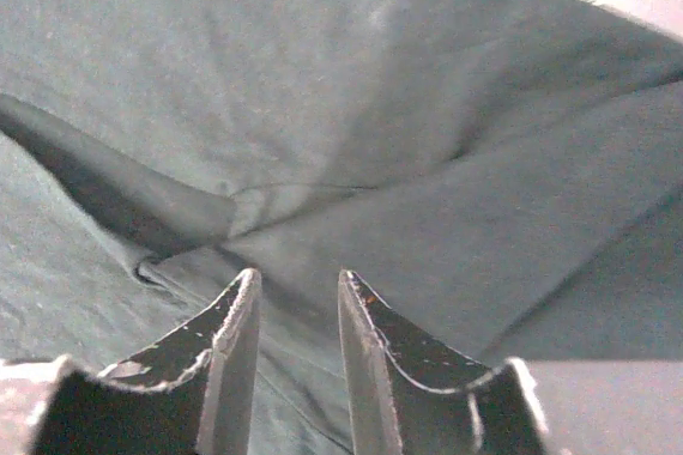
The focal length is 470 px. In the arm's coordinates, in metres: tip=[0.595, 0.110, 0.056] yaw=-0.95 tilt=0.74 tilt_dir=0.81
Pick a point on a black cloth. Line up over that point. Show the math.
Black cloth: at (159, 111)
Going straight down, the gripper lands at: (316, 254)
Offset right in the picture ≈ -0.063 m
Offset up in the picture ≈ 0.056 m
Picture right, in the arm's axes = (cos(yaw), sin(yaw)) = (cos(-0.95), sin(-0.95)) = (0.582, -0.813)
Picture up, in the arm's axes = (-sin(yaw), cos(yaw)) = (0.813, 0.582)
Move = offset right × picture right + offset up × picture up = -0.063 × (0.582, -0.813) + 0.056 × (0.813, 0.582) = (0.009, 0.084) m
New position = tip + move = (0.595, 0.110) + (0.009, 0.084) = (0.604, 0.194) m
Distance to move = √(0.009² + 0.084²) = 0.084 m
Already lined up (within 0.02 m)? 0.084 ≥ 0.02, so no
